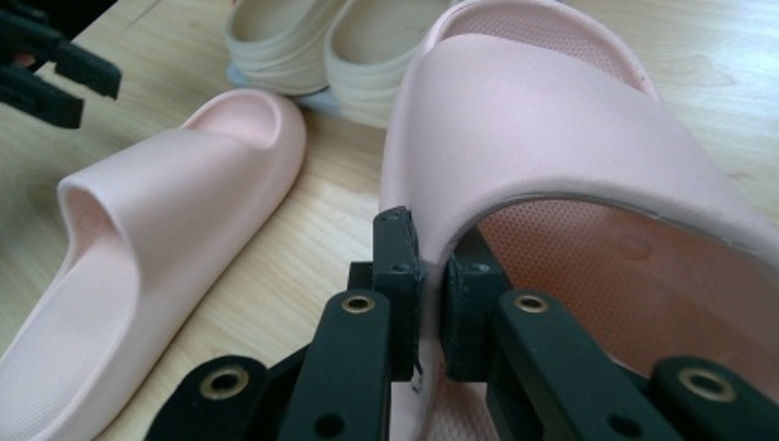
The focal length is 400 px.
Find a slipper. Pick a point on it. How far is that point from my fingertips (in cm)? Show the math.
Where the fingertips would meet: pixel (420, 243), depth ~ 11.2 cm
Slipper: pixel (169, 206), depth ~ 22.0 cm
Forward = object depth - fingertip depth = 22.0 - 11.2 = 10.8 cm
Right of the fingertips ~ -13.0 cm
Down from the fingertips ~ -1.4 cm
Straight-line distance = sqrt(forward**2 + right**2 + down**2) = sqrt(10.8**2 + (-13.0)**2 + (-1.4)**2) = 17.0 cm
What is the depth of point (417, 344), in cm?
8.0
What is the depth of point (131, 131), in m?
0.358
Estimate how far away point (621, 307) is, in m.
0.120
